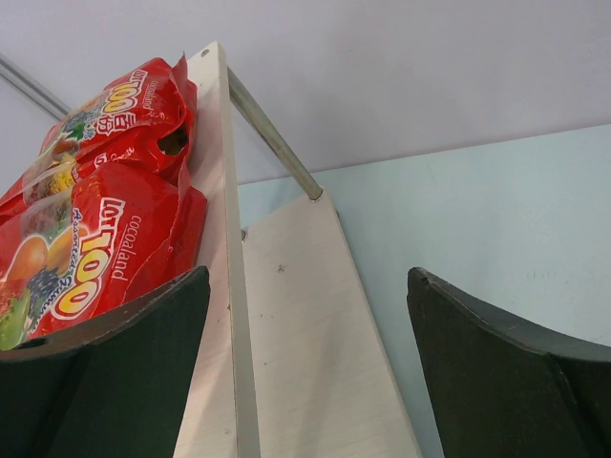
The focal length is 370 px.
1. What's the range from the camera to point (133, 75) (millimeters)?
300 mm.
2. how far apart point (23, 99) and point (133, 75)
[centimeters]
64.5 cm.
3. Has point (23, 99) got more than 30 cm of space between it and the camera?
Yes.
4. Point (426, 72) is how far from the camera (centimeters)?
52.2 cm.
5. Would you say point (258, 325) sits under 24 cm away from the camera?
No.
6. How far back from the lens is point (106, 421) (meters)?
0.074 m.
